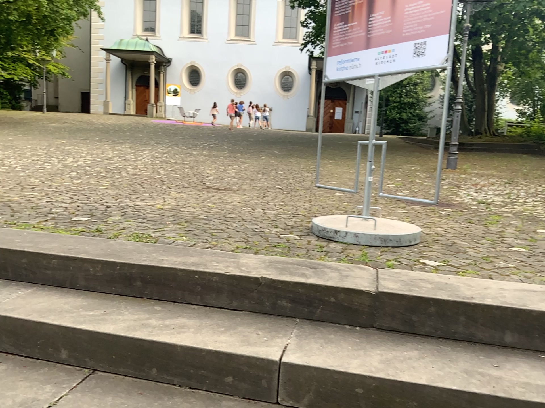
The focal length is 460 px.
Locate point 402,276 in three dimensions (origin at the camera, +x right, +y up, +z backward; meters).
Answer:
(0.53, -0.28, -1.78)

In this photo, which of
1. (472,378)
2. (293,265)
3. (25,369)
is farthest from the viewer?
(293,265)

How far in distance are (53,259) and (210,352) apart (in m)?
0.95

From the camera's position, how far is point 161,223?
9.50ft

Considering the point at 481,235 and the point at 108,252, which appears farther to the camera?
the point at 481,235

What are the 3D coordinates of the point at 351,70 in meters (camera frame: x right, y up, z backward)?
(0.50, 0.80, -2.71)

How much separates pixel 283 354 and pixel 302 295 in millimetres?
311

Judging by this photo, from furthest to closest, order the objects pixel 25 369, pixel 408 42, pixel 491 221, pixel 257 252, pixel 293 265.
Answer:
pixel 491 221, pixel 408 42, pixel 257 252, pixel 293 265, pixel 25 369

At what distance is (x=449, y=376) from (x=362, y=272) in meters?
0.58

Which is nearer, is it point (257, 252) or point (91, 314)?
point (91, 314)

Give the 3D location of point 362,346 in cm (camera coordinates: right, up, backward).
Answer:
(32, -48, -153)

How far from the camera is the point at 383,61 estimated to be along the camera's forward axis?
101 inches

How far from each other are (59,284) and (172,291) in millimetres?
516

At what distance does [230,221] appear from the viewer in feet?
10.2

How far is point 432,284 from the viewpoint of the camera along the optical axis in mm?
1687

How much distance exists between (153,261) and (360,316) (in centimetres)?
87

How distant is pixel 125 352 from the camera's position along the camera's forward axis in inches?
60.6

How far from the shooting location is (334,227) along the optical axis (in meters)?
2.56

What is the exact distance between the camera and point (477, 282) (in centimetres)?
169

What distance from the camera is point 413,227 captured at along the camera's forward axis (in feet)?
8.65

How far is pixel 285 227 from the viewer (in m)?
2.96

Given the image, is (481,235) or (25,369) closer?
(25,369)

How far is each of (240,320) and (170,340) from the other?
0.29 meters
